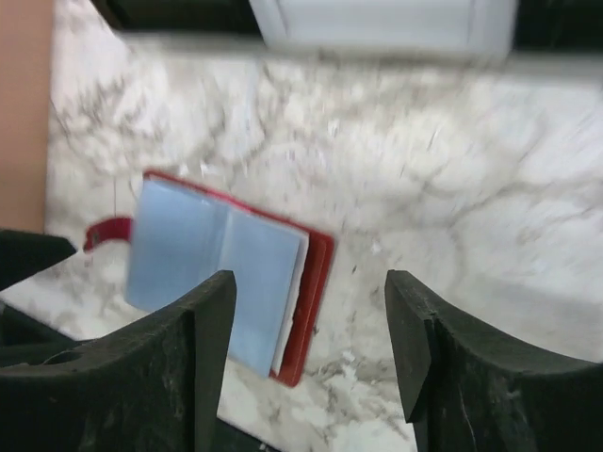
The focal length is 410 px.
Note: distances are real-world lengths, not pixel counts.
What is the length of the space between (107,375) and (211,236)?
0.696ft

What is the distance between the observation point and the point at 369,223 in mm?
227

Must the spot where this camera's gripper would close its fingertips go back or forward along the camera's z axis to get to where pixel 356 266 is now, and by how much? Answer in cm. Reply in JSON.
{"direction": "forward", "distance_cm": 8.4}

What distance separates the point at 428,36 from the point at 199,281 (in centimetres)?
20.5

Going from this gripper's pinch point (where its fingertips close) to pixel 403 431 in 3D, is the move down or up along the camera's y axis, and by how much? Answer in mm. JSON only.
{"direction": "down", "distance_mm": 98}

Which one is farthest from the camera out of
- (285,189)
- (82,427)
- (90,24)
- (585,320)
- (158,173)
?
(90,24)

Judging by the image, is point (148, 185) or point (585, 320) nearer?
point (585, 320)

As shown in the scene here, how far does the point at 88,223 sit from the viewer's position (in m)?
0.35

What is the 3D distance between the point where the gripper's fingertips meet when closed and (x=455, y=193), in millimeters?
98

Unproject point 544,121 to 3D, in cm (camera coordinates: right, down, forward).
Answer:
(11.2, -4.8, 18.0)

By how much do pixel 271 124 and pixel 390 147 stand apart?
3.08 inches

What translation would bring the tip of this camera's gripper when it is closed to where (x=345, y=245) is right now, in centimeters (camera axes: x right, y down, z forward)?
(2.2, -0.8, 8.7)

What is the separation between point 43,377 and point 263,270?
0.20 m

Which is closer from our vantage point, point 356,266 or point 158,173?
point 356,266

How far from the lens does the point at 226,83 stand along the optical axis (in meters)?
0.27

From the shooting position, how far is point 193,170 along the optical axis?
0.29m

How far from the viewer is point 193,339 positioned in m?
0.10

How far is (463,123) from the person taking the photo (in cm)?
19.8

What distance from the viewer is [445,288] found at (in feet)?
0.69

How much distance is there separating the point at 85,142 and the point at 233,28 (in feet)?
0.63

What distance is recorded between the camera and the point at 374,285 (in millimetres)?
229

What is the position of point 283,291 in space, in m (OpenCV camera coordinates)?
(-0.011, 0.040, 0.250)

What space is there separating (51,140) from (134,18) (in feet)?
0.57

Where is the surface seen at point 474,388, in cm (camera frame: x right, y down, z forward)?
(2.9, 2.7, 6.5)

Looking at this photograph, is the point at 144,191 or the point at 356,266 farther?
the point at 144,191

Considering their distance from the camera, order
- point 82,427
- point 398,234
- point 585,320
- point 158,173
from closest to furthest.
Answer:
point 82,427
point 585,320
point 398,234
point 158,173

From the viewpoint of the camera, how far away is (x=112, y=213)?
0.34 m
